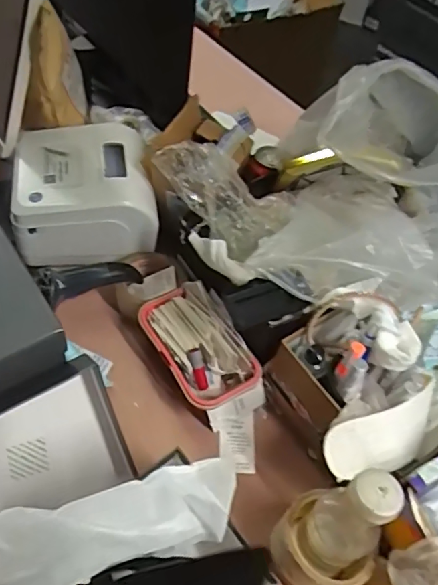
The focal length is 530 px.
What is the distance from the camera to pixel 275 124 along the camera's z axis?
1.12 meters

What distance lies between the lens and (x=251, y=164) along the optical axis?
0.78m

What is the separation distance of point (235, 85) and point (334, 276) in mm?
562

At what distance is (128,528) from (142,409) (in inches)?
8.61

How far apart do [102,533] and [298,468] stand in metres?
0.27

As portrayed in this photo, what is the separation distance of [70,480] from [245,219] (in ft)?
1.23

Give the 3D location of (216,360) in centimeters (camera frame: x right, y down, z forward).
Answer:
(-0.4, 8.3, 65.1)

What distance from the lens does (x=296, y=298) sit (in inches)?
24.30

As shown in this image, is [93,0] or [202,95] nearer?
[93,0]

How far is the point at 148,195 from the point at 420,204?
1.164 feet

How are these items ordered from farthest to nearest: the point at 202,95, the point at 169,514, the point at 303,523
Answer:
the point at 202,95
the point at 303,523
the point at 169,514

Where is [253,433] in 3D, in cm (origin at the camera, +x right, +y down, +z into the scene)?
(4.1, 17.2, 65.1)

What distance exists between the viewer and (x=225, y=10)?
1.85m

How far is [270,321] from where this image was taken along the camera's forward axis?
60.1 centimetres

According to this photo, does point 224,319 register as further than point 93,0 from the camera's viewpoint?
No

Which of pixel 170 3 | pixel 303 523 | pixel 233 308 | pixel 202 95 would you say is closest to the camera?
pixel 303 523

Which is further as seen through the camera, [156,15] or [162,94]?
[162,94]

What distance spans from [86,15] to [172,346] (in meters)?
0.61

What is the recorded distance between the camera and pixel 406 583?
47.4 centimetres

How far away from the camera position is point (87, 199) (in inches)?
26.41

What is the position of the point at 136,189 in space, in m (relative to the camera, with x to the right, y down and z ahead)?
(-0.113, -0.140, 0.702)

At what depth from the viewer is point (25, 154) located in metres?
0.71

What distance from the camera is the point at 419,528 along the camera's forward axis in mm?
474
